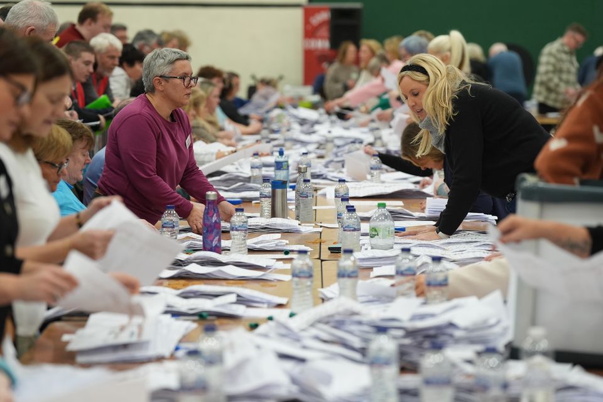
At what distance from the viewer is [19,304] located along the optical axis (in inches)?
170

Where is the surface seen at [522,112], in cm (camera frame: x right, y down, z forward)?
(88, -35, 673)

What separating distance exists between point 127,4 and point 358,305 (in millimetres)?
22932

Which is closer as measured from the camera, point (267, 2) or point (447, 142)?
point (447, 142)

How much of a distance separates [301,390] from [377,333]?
346 millimetres

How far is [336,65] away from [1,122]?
18.8m

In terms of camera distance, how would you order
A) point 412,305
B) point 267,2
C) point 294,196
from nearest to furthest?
point 412,305 → point 294,196 → point 267,2

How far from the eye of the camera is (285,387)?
12.1ft

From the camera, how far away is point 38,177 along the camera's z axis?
175 inches

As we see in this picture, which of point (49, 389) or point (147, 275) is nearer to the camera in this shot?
point (49, 389)

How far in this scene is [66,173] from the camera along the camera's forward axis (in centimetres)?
729

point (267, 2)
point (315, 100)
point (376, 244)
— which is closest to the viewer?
point (376, 244)

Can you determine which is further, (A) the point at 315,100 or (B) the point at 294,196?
(A) the point at 315,100

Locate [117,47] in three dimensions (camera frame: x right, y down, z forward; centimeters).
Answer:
(-146, -122, 1334)

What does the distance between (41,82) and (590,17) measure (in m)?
24.4

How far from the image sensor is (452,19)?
27.9m

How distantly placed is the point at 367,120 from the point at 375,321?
39.7ft

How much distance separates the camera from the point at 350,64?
891 inches

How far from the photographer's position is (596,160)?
443 cm

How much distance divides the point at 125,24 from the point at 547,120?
8531 millimetres

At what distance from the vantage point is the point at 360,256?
6.12 meters

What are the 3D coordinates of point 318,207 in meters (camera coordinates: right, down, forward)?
(0.09, 0.03, 8.65)

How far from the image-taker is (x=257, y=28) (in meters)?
27.9
